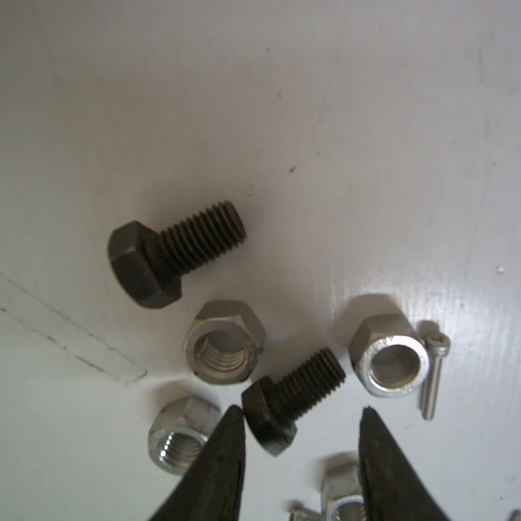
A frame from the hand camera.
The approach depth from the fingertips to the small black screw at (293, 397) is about 5 millimetres.
